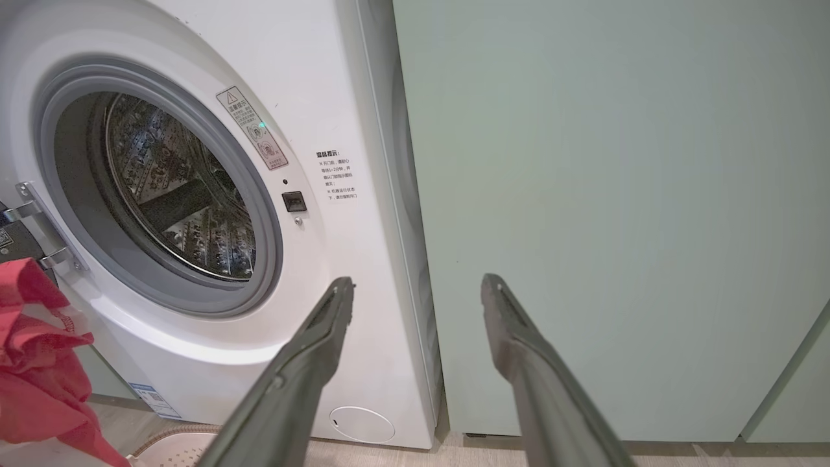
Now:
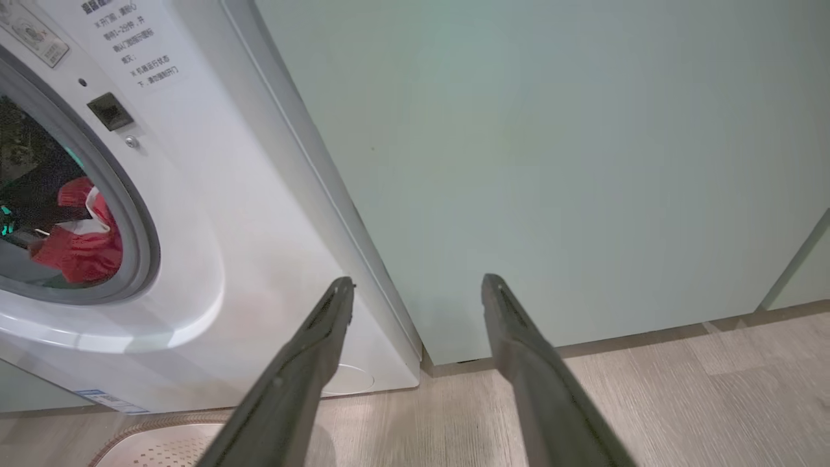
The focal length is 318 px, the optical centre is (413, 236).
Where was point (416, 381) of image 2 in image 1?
[429, 444]
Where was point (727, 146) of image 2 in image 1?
[703, 304]
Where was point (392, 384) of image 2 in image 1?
[408, 442]
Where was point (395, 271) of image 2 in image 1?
[444, 344]
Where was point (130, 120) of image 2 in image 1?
[304, 209]
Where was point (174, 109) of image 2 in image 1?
[343, 214]
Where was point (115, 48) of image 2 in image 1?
[325, 177]
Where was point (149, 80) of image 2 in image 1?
[336, 197]
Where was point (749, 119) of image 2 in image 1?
[718, 290]
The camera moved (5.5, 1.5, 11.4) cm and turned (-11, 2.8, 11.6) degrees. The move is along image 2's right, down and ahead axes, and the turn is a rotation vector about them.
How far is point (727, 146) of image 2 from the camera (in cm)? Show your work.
In image 1: (703, 304)
Lens distortion: too large to triangulate
Depth: about 22.8 cm
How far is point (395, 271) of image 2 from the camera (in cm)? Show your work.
In image 1: (444, 344)
Lens distortion: small
With the camera's turn undone = (444, 344) rotated by (11, -2.8, -11.6) degrees = (442, 273)
Shift in x = 442 - 395 = 47 px
Pixels from centre = 442 - 413 = 29 px
Depth = (focal length * move right - pixels from centre * move ahead) / shift = (318 * 5.5 - 29 * 11.4) / 47 = (1749 - 330.6) / 47 = 1418.4 / 47 = 30.2 cm
